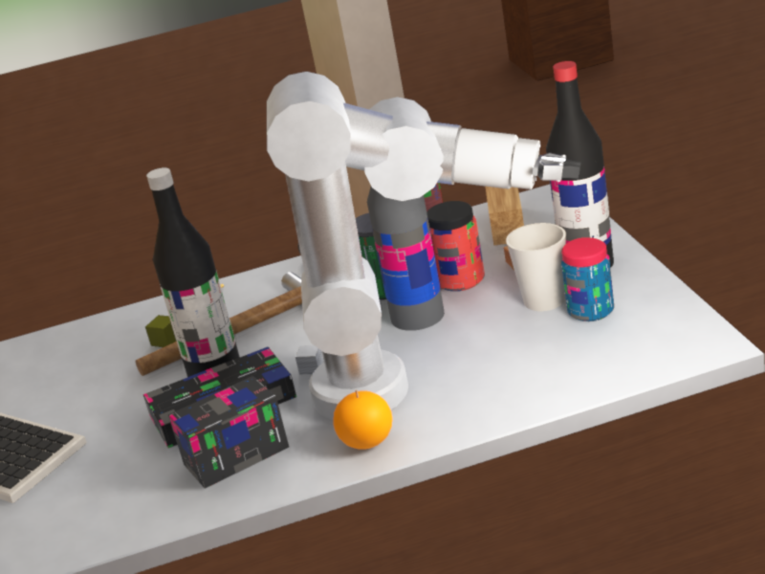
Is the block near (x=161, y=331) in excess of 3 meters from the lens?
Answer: No
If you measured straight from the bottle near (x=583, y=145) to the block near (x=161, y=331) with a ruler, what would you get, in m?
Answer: 0.65 meters
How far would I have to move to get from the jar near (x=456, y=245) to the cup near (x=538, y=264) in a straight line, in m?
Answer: 0.14 meters
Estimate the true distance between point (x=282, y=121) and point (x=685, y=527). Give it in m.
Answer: 1.41 meters
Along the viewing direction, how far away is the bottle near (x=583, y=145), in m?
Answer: 1.72 meters
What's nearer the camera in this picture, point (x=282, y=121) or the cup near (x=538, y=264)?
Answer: Point (x=282, y=121)
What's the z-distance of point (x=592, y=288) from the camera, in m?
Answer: 1.67 meters
